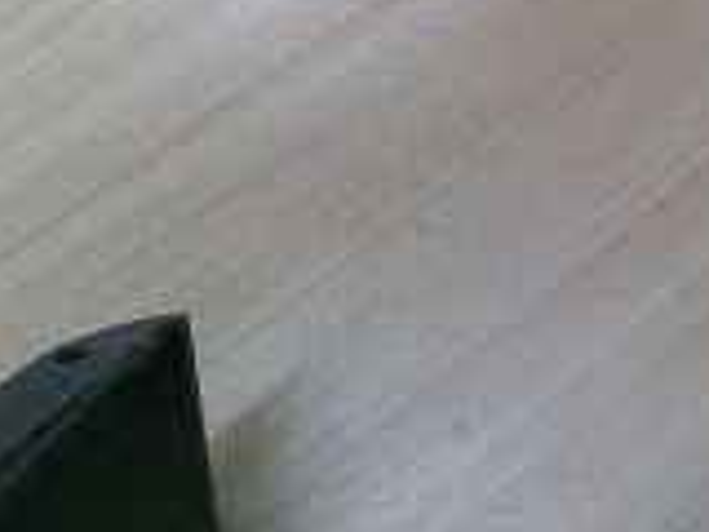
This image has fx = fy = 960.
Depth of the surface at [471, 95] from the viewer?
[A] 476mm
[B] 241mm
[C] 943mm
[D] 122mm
D
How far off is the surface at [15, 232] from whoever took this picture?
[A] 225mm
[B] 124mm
B
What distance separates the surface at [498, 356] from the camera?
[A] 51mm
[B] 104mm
B
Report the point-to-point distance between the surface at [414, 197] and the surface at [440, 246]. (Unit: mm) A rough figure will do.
8mm
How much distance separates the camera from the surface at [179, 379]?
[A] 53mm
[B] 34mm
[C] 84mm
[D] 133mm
C
